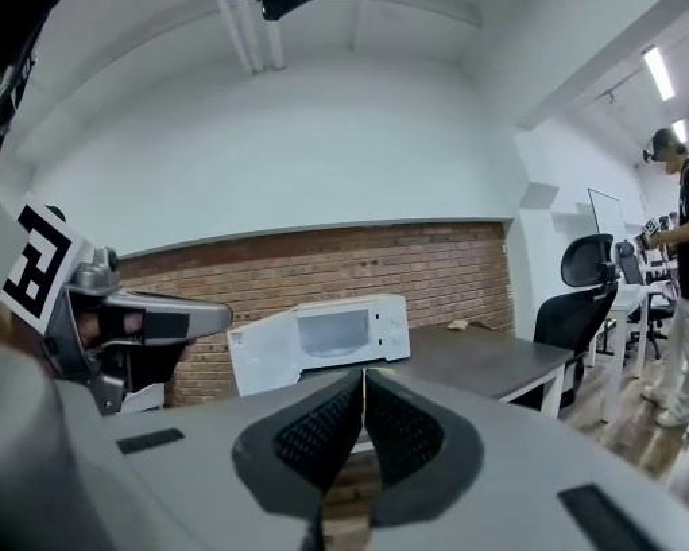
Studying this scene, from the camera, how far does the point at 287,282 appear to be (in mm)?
1178

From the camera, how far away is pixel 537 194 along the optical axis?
1.03 meters

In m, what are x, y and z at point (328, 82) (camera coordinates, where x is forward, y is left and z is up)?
(1.129, 0.153, 1.378)

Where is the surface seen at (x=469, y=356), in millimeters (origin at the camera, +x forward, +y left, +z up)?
(649, -461, -309)

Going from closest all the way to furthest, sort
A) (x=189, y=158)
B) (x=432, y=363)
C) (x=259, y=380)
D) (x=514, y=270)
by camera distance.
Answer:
(x=259, y=380) < (x=432, y=363) < (x=189, y=158) < (x=514, y=270)

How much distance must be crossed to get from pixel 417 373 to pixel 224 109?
1.89m

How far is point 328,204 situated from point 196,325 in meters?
1.02

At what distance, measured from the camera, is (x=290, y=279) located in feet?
3.87

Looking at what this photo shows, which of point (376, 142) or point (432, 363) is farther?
point (376, 142)

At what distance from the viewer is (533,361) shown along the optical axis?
0.47 m

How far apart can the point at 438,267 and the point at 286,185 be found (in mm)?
1059

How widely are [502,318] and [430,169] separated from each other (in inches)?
47.06

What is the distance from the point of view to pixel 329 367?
0.76 metres

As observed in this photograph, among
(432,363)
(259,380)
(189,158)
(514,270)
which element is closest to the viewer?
(259,380)

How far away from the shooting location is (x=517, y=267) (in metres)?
1.19

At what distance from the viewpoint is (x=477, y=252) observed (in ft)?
4.13

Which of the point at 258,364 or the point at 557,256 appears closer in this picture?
the point at 258,364

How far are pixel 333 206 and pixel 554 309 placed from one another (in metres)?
1.12

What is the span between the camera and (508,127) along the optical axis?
1007mm

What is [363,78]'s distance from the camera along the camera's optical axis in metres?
1.15

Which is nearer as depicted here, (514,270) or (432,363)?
(432,363)

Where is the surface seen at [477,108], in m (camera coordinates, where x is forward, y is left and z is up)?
(1.214, -1.112, 1.448)

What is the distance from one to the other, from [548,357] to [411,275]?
850 mm
